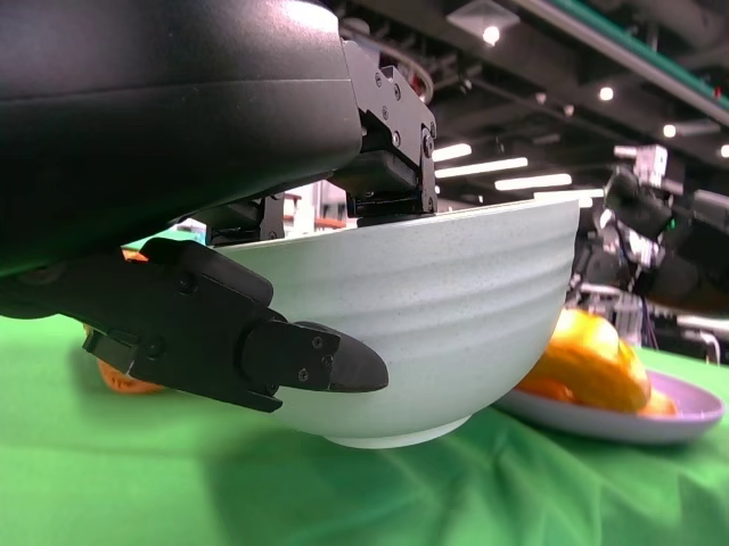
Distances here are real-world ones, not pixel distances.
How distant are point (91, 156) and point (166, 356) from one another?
48mm

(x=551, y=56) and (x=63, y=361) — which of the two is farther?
(x=551, y=56)

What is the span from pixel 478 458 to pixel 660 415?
0.442ft

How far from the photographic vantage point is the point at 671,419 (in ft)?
0.910

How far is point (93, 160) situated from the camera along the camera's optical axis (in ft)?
0.210

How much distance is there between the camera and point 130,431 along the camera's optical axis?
0.766ft

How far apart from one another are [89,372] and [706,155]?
726.4 cm

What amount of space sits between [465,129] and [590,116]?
5.227 ft

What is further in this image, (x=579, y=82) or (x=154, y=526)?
(x=579, y=82)

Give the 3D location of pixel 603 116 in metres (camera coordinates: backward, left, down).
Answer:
(-5.687, -2.986, -2.044)

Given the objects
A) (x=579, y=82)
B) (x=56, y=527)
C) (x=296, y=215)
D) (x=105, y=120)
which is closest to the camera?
(x=105, y=120)

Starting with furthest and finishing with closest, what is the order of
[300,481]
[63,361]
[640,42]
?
[640,42] → [63,361] → [300,481]

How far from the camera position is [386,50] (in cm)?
509.7

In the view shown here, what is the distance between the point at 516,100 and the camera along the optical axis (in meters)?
5.412

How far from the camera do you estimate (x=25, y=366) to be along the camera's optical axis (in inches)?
12.32

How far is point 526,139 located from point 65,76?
23.038 feet

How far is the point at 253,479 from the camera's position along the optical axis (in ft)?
0.656

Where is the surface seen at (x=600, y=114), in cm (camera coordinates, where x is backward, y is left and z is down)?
(-550.9, -286.4, -200.9)

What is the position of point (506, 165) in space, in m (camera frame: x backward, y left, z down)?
(-6.500, -1.964, -1.598)

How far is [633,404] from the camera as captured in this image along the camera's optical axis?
262mm

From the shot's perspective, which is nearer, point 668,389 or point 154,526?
point 154,526

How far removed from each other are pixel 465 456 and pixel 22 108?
235 mm

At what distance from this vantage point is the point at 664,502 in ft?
0.733
